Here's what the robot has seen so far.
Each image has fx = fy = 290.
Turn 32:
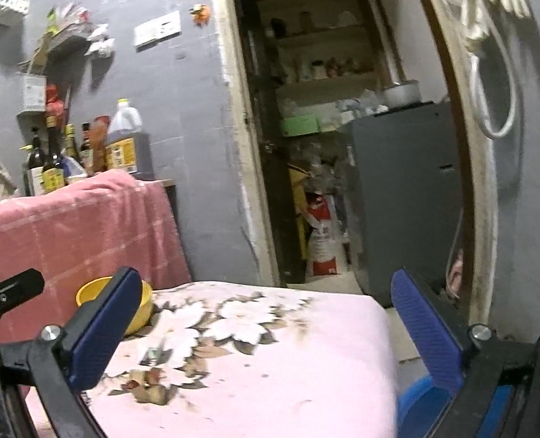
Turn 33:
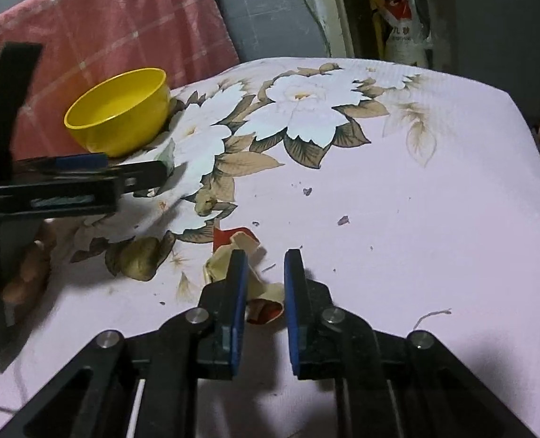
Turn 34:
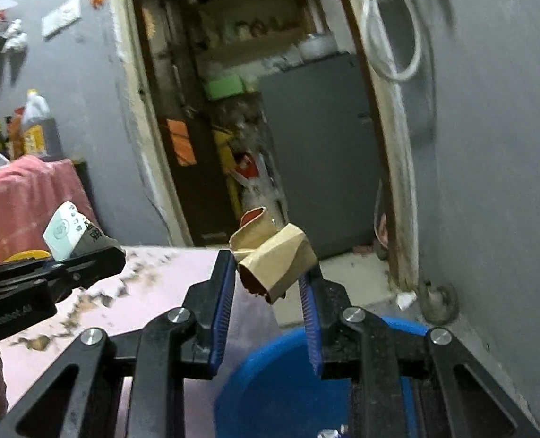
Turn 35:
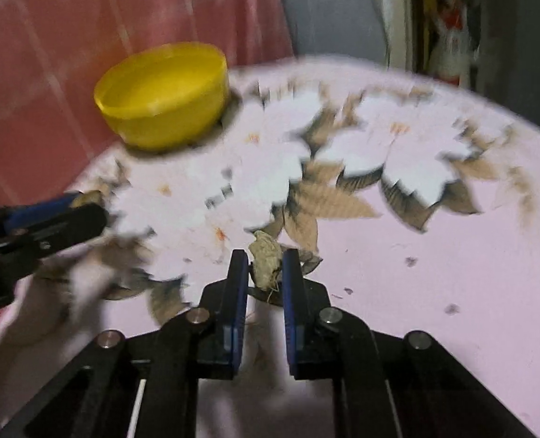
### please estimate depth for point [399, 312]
Roughly 12.1 centimetres

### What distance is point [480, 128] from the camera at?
Roughly 16.5 centimetres

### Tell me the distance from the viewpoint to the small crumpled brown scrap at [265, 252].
Roughly 11.7 centimetres

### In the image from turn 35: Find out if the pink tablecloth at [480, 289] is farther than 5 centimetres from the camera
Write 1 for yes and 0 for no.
1

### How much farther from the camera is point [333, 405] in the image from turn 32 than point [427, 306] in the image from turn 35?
11.2 centimetres

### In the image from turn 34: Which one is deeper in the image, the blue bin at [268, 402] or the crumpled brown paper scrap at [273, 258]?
The blue bin

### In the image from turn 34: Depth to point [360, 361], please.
Roughly 6.6 centimetres

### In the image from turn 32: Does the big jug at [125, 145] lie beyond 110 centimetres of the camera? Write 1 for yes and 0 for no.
0

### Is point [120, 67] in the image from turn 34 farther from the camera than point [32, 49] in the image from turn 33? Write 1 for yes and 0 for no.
1

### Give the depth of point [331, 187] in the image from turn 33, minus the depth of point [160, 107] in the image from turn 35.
-4.6 centimetres

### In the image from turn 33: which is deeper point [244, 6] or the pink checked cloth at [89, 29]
Point [244, 6]

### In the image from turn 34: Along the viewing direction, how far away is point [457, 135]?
Roughly 60.7 centimetres

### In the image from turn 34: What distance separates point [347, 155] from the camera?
Roughly 112.6 centimetres

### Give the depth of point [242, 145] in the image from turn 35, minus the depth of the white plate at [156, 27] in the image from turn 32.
-48.8 centimetres

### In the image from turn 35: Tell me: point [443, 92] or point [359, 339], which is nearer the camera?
Point [359, 339]

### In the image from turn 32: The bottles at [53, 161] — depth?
Roughly 67.4 centimetres

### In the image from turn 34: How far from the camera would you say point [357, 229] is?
Roughly 124.9 centimetres

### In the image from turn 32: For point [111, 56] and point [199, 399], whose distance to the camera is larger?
Point [111, 56]

